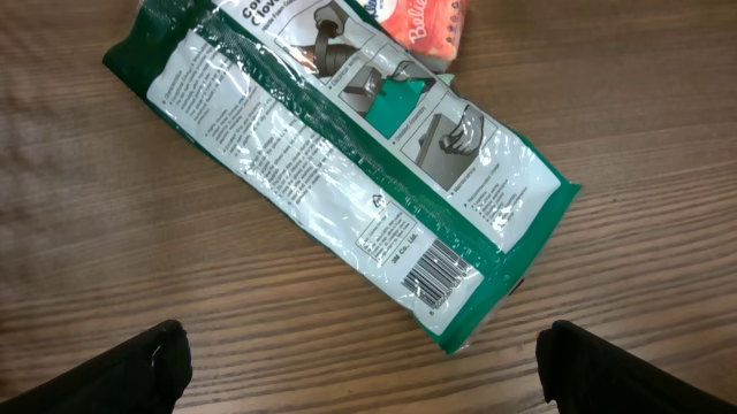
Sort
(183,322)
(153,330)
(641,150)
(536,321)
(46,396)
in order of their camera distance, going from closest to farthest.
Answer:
(46,396), (153,330), (183,322), (536,321), (641,150)

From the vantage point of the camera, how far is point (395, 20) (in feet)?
0.796

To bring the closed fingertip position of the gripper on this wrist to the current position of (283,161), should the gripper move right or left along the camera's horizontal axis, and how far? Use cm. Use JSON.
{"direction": "left", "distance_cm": 5.0}

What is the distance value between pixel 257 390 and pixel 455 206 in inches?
6.91

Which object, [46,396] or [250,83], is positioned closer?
[46,396]

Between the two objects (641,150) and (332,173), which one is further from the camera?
(641,150)

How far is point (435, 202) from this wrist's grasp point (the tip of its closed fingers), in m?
0.142

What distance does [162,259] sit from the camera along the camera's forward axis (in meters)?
0.241

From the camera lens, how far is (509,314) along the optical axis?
0.272 meters

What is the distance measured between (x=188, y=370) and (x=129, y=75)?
20.7 centimetres

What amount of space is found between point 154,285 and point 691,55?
44.7cm

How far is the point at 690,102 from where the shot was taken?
0.304m

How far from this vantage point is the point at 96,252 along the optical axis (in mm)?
235

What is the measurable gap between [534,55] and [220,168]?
0.812 feet

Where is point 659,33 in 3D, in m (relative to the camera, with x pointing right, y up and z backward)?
(0.238, 0.143, -0.304)

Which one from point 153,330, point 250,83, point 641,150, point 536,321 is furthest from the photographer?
point 641,150

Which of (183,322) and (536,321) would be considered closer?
(183,322)

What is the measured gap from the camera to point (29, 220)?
0.758 ft

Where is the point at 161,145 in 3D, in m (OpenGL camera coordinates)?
(-0.137, 0.041, -0.245)

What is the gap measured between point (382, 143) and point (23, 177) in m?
0.226

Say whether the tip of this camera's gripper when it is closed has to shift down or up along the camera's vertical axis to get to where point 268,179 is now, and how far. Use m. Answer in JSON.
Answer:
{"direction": "up", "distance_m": 0.051}

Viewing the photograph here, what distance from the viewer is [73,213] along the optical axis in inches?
9.24

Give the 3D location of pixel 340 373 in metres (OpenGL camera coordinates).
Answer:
(-0.020, -0.112, -0.252)

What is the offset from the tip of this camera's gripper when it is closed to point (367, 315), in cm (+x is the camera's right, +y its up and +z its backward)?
(0.0, -4.0, -16.2)

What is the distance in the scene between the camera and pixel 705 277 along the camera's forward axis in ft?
0.975

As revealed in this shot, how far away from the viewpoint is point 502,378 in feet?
0.881

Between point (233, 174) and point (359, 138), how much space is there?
3.68 inches
